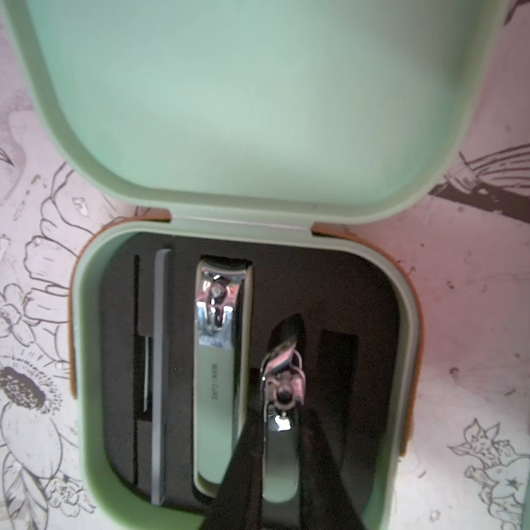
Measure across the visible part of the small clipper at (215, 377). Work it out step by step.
Real size ≈ 1.8 cm
Endpoints: (194, 377), (247, 378)
Size in the image = √((247 − 194)² + (378 − 377)²) = 53 px
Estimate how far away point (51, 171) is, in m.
0.11
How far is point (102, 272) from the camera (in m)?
0.10
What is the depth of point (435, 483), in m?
0.11
